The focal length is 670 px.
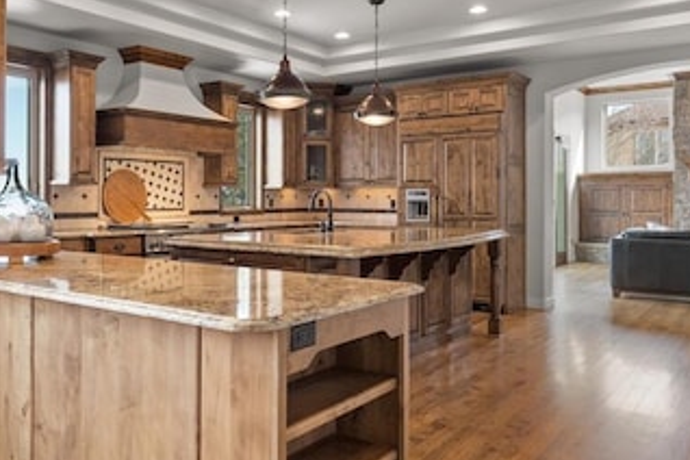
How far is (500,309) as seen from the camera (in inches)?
237

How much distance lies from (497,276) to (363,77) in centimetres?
332

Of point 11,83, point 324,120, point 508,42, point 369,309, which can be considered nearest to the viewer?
point 369,309

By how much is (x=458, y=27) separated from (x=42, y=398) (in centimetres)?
557

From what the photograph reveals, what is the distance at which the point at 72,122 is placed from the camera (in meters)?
5.46

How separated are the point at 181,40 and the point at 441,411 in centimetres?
404

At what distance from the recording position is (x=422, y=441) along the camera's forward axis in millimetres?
3289

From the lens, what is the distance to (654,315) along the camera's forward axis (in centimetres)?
692

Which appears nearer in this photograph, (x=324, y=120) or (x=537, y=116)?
(x=537, y=116)

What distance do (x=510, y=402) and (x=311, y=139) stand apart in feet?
17.1

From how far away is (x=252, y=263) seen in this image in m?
4.55

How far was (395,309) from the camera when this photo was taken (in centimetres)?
226

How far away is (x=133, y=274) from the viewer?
2.47 meters

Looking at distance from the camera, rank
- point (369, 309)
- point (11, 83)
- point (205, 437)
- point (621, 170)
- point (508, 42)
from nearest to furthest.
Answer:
point (205, 437)
point (369, 309)
point (11, 83)
point (508, 42)
point (621, 170)

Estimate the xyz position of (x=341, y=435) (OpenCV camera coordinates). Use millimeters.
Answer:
(-22, 708, 2392)

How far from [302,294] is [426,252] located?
325 centimetres

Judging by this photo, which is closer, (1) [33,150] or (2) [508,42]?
(1) [33,150]

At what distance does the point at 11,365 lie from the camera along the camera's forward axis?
2381 mm

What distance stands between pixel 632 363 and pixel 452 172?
111 inches

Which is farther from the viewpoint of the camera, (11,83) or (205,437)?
(11,83)

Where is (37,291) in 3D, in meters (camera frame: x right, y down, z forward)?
(-0.99, 0.20, 2.08)

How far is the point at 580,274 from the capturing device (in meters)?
10.7

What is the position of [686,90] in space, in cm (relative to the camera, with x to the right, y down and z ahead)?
(514, -216, 1080)
